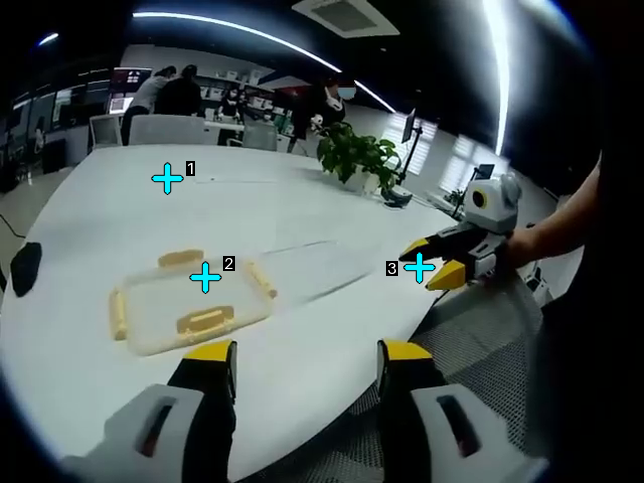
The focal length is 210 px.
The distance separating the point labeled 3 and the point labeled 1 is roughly 27.7 in.
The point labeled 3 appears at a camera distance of 19.3 in.
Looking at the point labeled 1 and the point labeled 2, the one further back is the point labeled 1.
